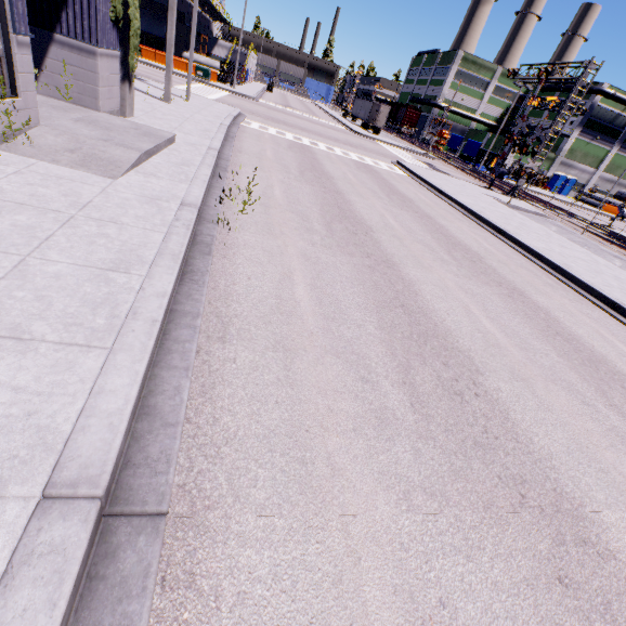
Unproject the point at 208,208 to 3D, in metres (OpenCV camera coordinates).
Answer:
(-2.20, -2.19, 7.27)

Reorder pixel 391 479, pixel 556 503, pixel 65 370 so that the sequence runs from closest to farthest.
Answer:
pixel 65 370 → pixel 391 479 → pixel 556 503

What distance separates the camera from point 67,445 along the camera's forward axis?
2.33 m

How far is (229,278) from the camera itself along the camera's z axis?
5312mm

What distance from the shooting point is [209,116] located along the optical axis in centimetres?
1655

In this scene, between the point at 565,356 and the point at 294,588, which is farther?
the point at 565,356

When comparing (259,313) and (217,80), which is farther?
(217,80)

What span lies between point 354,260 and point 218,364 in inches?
177

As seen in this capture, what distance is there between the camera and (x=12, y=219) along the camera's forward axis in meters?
4.44

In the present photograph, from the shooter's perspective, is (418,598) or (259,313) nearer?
(418,598)

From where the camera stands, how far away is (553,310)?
857 centimetres

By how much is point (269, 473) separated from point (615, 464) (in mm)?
4432

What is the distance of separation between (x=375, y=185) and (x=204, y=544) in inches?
612

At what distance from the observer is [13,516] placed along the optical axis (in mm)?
1953

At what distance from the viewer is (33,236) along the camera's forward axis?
425 cm

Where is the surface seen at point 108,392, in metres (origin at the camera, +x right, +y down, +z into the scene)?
(-1.64, 0.64, 2.76)

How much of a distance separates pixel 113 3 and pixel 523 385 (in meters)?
13.1

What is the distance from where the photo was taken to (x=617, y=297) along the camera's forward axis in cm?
1043

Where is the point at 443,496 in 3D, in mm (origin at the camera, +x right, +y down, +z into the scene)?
(1213, 1708, 3223)

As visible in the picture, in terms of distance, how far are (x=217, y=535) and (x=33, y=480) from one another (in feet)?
4.00

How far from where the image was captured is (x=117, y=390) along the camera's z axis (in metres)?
2.80

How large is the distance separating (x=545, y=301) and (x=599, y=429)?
4.88 meters

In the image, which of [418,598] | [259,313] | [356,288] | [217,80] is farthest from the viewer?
[217,80]
